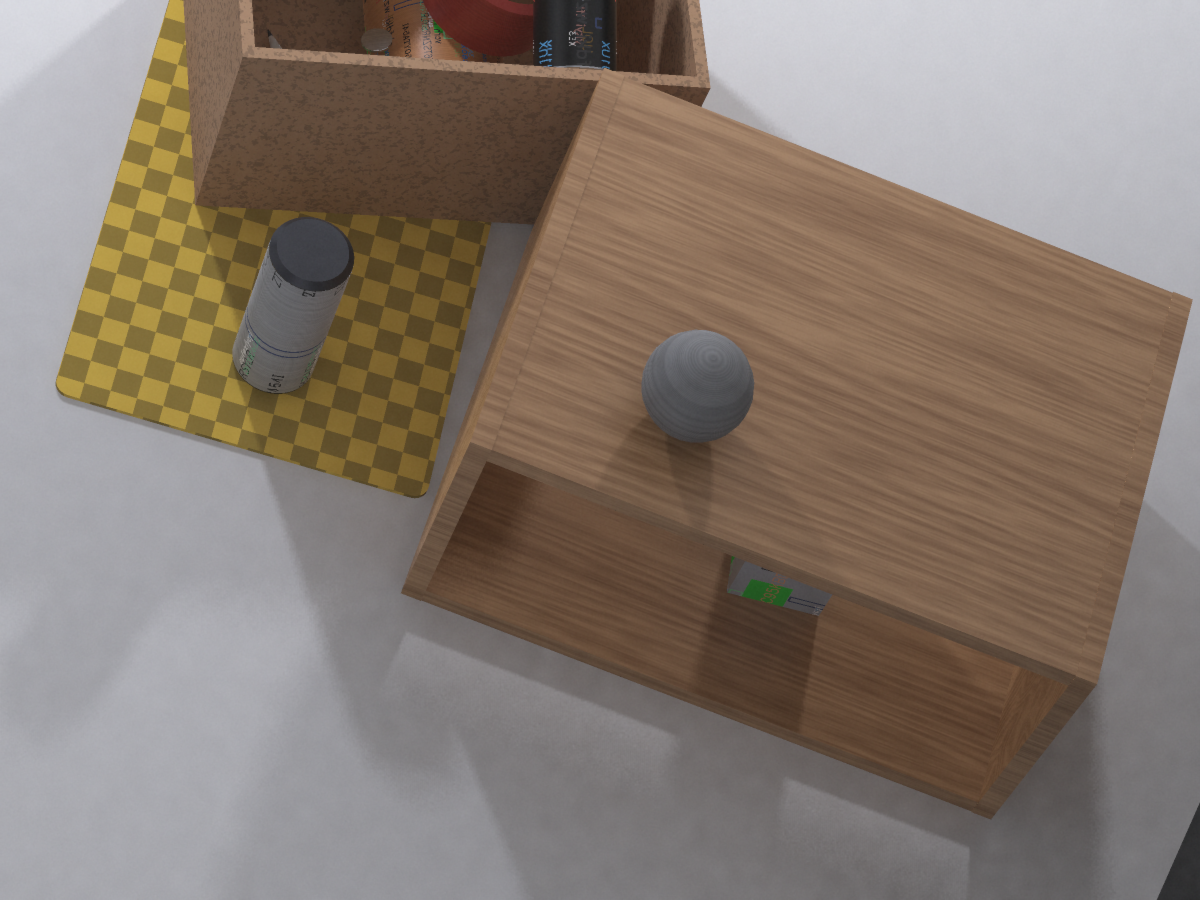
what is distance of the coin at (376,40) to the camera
9.2 feet
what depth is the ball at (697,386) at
8.2 feet
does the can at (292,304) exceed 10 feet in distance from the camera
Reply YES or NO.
NO
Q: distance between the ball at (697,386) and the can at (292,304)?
0.9 feet
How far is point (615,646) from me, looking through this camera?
8.8 feet
